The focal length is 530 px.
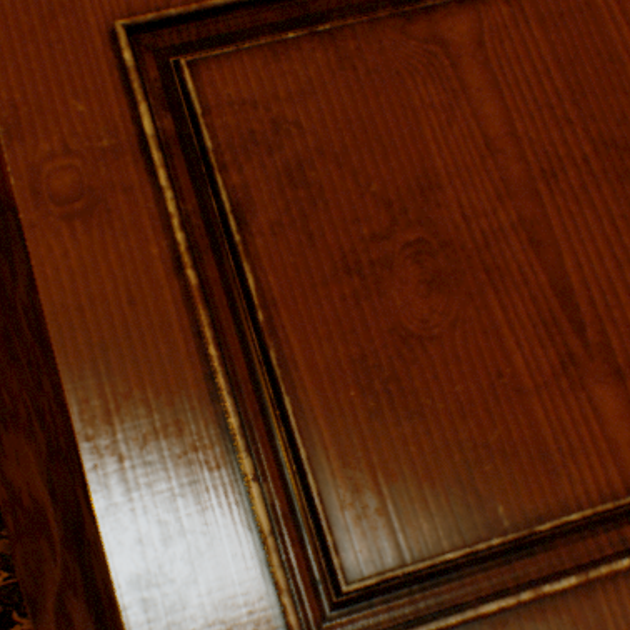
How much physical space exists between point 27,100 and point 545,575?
0.95 m

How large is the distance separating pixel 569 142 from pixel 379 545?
64cm

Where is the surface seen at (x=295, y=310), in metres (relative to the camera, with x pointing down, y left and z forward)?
(0.00, 0.03, 0.73)

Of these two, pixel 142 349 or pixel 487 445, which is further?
pixel 487 445

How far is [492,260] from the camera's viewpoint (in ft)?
2.64

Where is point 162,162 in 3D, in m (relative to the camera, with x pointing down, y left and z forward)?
(-0.21, 0.21, 0.75)

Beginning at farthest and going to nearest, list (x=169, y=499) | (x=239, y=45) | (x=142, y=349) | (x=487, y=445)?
(x=239, y=45) → (x=487, y=445) → (x=142, y=349) → (x=169, y=499)

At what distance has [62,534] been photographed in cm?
147

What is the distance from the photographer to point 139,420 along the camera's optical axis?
0.65m

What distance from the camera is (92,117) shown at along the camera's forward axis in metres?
0.76

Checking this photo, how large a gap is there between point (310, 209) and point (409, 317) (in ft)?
0.66

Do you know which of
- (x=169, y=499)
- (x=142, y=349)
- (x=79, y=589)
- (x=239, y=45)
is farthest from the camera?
(x=79, y=589)

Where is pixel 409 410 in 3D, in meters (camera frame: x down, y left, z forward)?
(0.13, -0.12, 0.72)

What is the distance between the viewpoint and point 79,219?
0.72m

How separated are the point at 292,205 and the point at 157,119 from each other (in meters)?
0.23

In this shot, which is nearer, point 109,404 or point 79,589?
point 109,404

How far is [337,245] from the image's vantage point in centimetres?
77

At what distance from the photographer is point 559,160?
871 millimetres

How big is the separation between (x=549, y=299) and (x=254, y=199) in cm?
43

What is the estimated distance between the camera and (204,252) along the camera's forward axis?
74 cm

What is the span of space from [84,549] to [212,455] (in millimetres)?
1141

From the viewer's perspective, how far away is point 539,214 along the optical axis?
84cm

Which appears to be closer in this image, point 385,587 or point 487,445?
point 385,587
